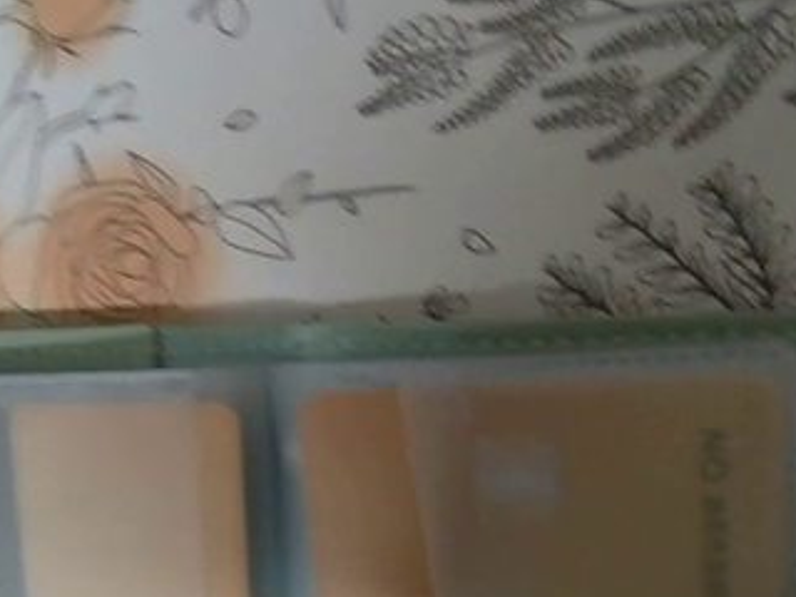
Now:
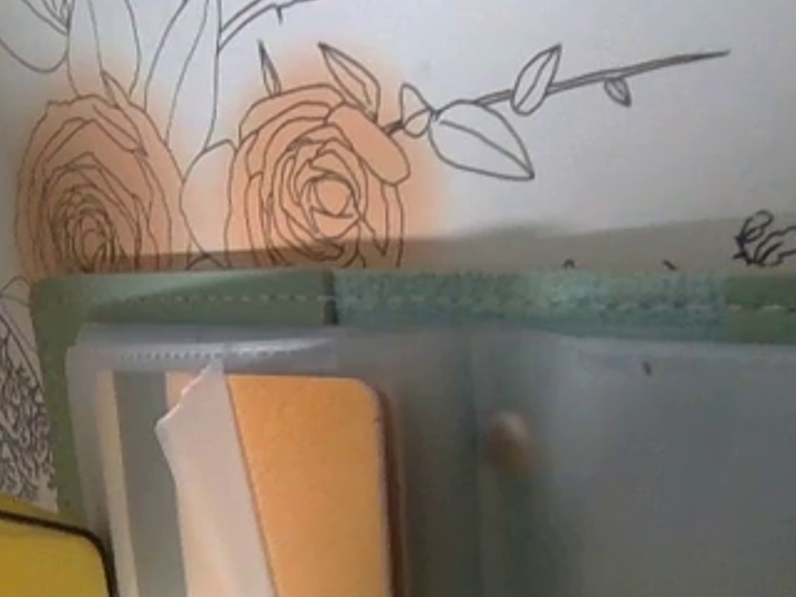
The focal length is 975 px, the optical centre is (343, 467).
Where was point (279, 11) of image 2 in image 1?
[95, 124]
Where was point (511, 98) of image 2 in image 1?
[275, 203]
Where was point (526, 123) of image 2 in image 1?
[286, 220]
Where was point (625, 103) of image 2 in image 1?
[354, 213]
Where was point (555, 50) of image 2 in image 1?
[308, 175]
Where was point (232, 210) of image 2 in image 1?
[43, 270]
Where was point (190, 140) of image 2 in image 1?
[7, 213]
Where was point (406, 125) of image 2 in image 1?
[196, 215]
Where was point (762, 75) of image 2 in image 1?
[438, 203]
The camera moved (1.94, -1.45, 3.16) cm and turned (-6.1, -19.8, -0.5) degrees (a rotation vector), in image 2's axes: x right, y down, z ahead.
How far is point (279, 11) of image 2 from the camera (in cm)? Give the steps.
In image 1: (95, 124)
Lens distortion: small
Without the rotation = (95, 124) rotated by (6.1, 19.8, 0.5) degrees = (438, 12)
Parallax in x = 438 − 279 = 159 px
Pixels from centre = 438 − 343 = 95 px
Depth = (focal length × move right − pixels from centre × move ahead) ÷ parallax = (975 × 1.94 − 95 × 3.16) ÷ 159 = (1891.5 − 300.2) ÷ 159 = 1591.3 ÷ 159 = 10.0 cm
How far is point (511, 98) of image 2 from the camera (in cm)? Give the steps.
In image 1: (275, 203)
Lens distortion: small
Without the rotation = (275, 203) rotated by (6.1, 19.8, 0.5) degrees = (626, 75)
Parallax in x = 626 − 511 = 115 px
Pixels from centre = 626 − 343 = 283 px
Depth = (focal length × move right − pixels from centre × move ahead) ÷ parallax = (975 × 1.94 − 283 × 3.16) ÷ 115 = (1891.5 − 894.28) ÷ 115 = 997.22 ÷ 115 = 8.7 cm
